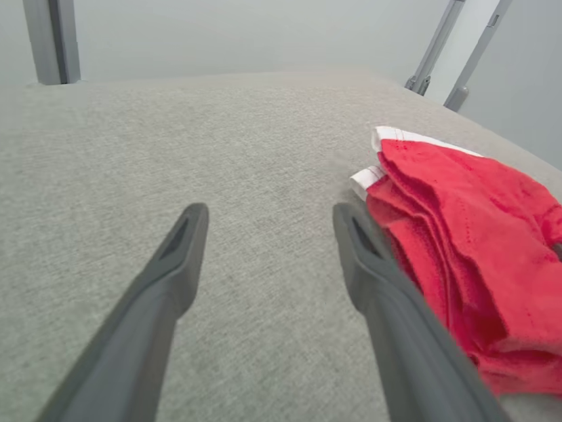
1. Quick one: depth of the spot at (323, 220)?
0.198 meters
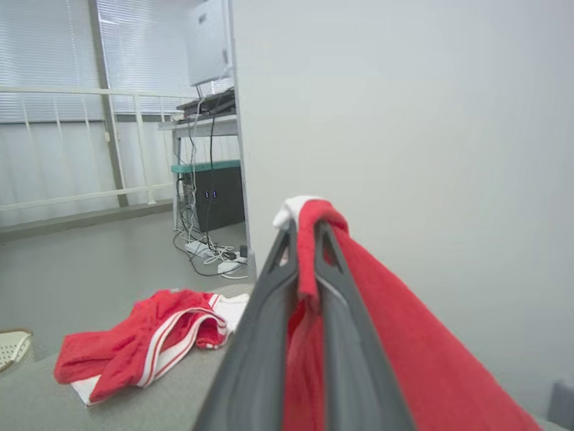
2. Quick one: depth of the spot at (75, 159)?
2.410 meters
